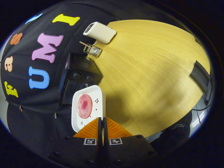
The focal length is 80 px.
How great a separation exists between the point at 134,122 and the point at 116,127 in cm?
16.4

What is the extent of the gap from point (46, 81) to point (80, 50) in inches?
23.21

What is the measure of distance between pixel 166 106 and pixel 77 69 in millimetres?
360

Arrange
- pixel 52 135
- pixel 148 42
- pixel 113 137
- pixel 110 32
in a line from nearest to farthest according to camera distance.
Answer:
pixel 113 137 < pixel 148 42 < pixel 110 32 < pixel 52 135

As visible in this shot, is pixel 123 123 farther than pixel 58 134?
No

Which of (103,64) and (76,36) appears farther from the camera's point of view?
(76,36)

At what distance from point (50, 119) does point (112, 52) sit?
1.141m

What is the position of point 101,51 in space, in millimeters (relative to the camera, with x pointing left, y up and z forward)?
(69, 255, 469)

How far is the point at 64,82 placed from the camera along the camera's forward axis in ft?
1.009

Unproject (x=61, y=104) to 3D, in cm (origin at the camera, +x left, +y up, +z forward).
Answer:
(34.1, -16.2, 42.0)

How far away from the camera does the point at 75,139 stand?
0.183ft

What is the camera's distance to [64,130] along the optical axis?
665mm

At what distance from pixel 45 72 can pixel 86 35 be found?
0.688 metres

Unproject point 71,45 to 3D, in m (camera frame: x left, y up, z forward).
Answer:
(0.399, 0.468, 0.614)

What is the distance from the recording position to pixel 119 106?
0.968 ft

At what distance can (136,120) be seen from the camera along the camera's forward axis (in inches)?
8.88

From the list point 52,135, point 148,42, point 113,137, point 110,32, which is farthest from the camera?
point 52,135

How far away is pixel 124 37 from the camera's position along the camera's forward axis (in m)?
0.340

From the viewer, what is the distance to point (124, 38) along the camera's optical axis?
33.6 centimetres

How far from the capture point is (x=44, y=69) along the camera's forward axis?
1.925 feet

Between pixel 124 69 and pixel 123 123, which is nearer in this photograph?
pixel 123 123

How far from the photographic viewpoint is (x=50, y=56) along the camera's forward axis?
55.8 centimetres
